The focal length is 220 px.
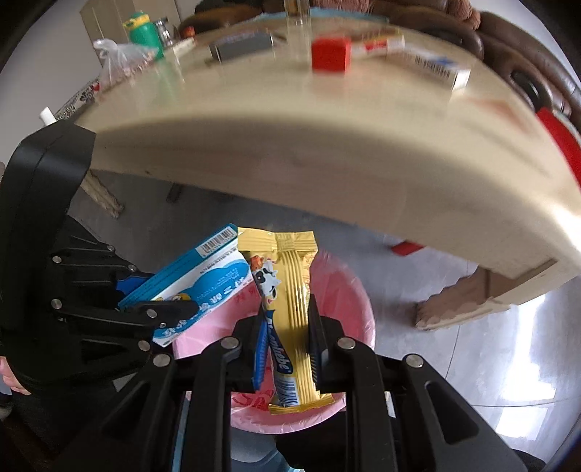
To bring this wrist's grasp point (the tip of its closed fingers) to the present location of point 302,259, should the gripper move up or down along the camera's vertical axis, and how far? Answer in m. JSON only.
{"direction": "up", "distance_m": 0.030}

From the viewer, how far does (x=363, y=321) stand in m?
0.238

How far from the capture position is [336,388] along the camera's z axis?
0.212 ft

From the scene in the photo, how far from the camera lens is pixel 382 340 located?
456 mm

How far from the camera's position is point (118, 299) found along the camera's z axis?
133mm

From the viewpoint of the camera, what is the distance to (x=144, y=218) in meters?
0.719

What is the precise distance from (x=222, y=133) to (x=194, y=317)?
0.472 feet

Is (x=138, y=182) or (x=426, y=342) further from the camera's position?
(x=138, y=182)

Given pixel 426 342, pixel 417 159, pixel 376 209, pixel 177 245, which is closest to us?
pixel 417 159

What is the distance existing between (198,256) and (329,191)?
10.5 centimetres

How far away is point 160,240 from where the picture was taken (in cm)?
66.1

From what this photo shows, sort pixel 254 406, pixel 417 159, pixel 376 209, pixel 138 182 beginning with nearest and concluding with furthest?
pixel 417 159 → pixel 376 209 → pixel 254 406 → pixel 138 182

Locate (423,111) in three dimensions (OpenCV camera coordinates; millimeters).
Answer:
(92, -91, 111)

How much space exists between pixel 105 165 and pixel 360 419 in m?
0.419

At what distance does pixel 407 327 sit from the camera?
45.9cm

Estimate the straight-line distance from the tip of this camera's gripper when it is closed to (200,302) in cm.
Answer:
7.8

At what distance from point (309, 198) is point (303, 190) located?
0.51 inches

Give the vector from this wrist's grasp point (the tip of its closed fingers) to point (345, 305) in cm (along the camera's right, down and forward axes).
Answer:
(7.7, 4.5, 16.1)

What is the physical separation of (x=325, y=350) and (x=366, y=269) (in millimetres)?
501

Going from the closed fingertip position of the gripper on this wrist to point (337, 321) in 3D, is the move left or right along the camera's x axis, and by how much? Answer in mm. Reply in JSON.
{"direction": "right", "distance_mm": 21}

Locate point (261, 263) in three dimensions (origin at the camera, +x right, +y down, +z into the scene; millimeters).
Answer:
(-12, 8, 101)

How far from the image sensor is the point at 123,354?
7.8cm

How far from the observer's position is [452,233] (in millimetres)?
141

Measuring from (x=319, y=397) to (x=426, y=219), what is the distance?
0.139 meters

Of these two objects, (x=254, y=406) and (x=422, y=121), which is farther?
(x=254, y=406)

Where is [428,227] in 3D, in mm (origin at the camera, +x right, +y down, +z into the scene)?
(109, -14, 149)

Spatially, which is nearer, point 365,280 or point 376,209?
point 376,209
